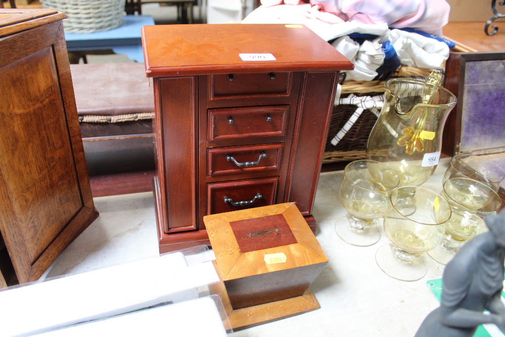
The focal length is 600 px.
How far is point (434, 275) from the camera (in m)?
0.836
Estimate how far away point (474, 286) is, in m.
0.542
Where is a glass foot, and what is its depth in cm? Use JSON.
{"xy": [400, 266], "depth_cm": 84.6}
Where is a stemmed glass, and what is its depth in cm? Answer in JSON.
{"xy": [411, 231], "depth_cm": 81.4}
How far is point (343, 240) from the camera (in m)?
0.886
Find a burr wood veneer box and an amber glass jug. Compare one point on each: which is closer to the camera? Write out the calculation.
Burr wood veneer box: pixel (266, 258), depth ≈ 73.7 cm
Amber glass jug: pixel (411, 127), depth ≈ 89.5 cm
Depths: 73.7 < 89.5
Closer: burr wood veneer box
